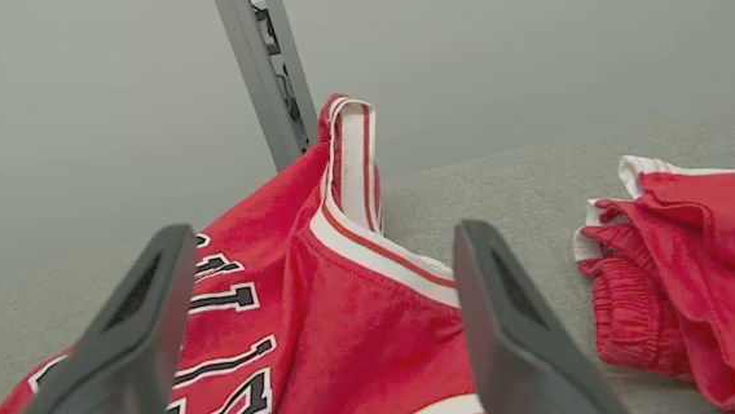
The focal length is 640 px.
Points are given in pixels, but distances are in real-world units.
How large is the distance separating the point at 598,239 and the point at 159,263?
0.235 meters

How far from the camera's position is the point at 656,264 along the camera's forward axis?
0.236m

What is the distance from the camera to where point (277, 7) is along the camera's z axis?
675 millimetres

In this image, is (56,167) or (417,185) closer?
(417,185)

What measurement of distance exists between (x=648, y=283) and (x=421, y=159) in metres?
0.526

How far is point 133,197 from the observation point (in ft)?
2.485

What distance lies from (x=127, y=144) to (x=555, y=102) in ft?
1.631

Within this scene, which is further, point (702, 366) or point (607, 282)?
point (607, 282)

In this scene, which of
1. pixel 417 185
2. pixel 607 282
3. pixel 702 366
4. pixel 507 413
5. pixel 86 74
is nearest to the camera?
pixel 507 413

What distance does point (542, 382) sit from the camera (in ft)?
0.252

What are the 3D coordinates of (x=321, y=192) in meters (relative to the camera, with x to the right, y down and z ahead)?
(-0.025, -0.009, 0.337)

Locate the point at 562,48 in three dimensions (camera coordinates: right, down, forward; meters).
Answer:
(0.212, -0.176, 0.714)

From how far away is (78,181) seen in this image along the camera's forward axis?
0.742 m

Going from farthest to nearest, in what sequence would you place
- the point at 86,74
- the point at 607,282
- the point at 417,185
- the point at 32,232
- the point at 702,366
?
the point at 32,232 → the point at 86,74 → the point at 417,185 → the point at 607,282 → the point at 702,366

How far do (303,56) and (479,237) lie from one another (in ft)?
2.074

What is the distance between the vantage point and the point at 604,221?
298 millimetres

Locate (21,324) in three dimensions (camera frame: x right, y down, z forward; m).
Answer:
(-0.224, 0.075, 0.398)

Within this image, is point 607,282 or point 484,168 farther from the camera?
point 484,168

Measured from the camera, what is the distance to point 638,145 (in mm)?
429

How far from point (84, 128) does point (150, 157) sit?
0.081 metres

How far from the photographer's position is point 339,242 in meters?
0.288

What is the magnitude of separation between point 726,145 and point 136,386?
0.414m

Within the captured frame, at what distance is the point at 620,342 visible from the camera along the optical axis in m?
0.238
